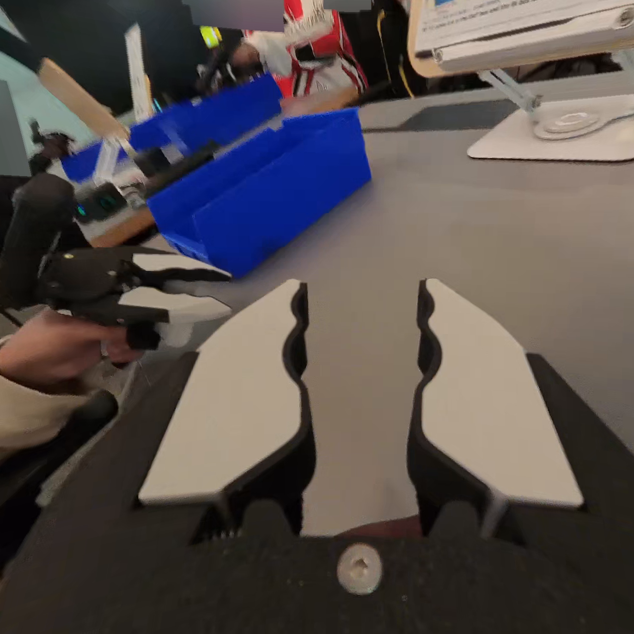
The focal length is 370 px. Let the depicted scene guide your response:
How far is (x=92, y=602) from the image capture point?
0.054m

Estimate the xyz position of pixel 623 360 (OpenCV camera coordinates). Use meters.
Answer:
(0.187, 0.026, 0.203)

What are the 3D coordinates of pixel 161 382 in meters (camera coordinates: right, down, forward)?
(-0.033, 0.014, 0.089)

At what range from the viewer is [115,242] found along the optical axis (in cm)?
82.7

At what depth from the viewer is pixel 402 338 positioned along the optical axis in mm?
300

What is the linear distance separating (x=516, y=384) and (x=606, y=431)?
1.8 centimetres

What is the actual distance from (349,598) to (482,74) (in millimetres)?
525

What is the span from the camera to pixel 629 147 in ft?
1.134

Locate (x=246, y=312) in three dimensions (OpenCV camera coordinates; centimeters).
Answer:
(-1.9, -0.2, 11.0)

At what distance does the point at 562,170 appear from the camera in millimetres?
374

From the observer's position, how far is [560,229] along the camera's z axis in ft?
1.015

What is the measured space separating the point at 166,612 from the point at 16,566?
0.085 ft

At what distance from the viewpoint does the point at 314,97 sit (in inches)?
41.21

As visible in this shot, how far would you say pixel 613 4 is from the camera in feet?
0.880

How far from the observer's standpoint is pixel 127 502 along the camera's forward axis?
6.6 centimetres
